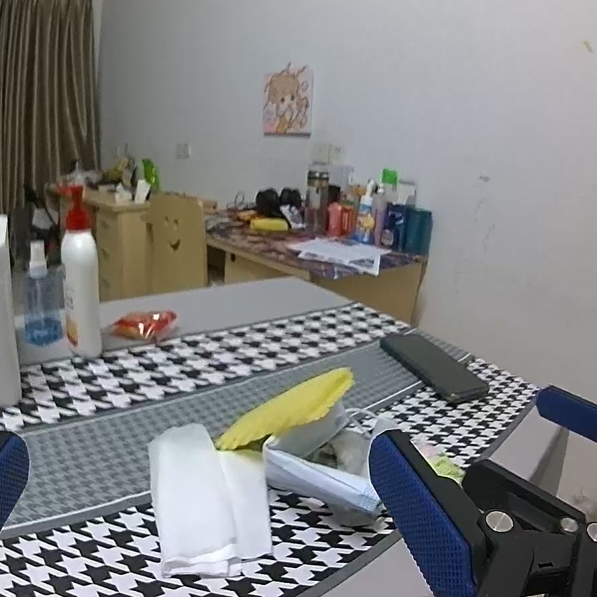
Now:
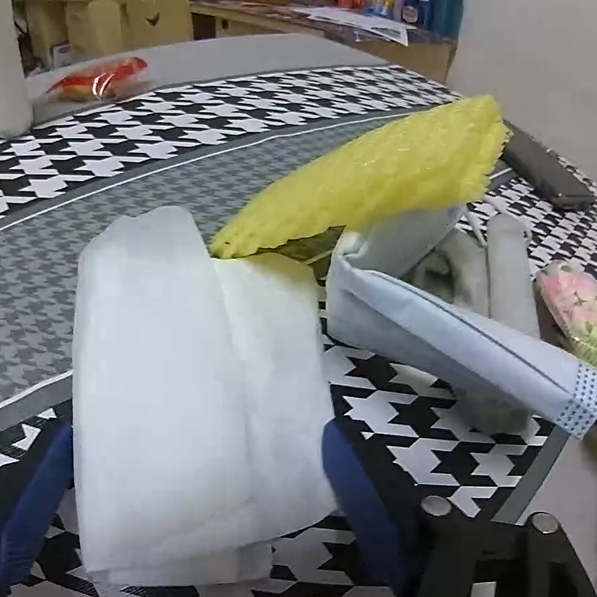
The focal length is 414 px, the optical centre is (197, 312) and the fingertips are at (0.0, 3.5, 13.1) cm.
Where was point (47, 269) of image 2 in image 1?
[126, 446]
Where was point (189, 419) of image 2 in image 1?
[201, 508]
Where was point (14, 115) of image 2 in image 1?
[91, 344]
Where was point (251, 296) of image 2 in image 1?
[233, 466]
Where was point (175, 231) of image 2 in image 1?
[197, 436]
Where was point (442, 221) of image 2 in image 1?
[330, 428]
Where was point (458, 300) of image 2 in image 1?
[338, 465]
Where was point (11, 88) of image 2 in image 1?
[91, 325]
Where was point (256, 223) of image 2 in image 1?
[236, 433]
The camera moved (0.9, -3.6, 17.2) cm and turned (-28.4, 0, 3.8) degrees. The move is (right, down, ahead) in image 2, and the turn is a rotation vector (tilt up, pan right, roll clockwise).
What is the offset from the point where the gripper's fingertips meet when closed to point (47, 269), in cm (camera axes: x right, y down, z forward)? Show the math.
Match in image 1: (126, 446)
Lens distortion: small
Corrected for the turn = (126, 446) rotated by (28.4, 0, -3.8) degrees = (130, 240)
Shift in x = 130 - 47 = 83 px
Pixels from centre = 130 - 197 = -67 px
Depth = (focal length * move right - pixels from centre * move ahead) / shift = (414 * 0.9 - (-67) * 17.2) / 83 = (372.6 - (-1152.4)) / 83 = 1525 / 83 = 18.4 cm
Right of the camera ~ -7.0 cm
Down from the camera ~ -2.0 cm
Offset = (right, down, depth) - fingertips = (-7.0, -2.0, 18.4) - (0.0, 3.5, 13.1) = (-7.0, -5.5, 5.3) cm
Would closing now pinch that exact spot? no
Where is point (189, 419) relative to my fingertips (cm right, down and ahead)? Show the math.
Match in image 1: (201, 508)
Lens distortion: too large to triangulate
Depth ~ 11.1 cm
Right of the camera = (x - centre x) * depth / focal length = (189 - 197) * 11.1 / 414 = -0.2 cm
Down from the camera = (y - centre y) * depth / focal length = (419 - 312) * 11.1 / 414 = 2.9 cm
Offset = (right, down, depth) - fingertips = (-0.2, 2.9, 11.1) - (0.0, 3.5, 13.1) = (-0.2, -0.6, -2.0) cm
Would closing now pinch that exact spot? maybe
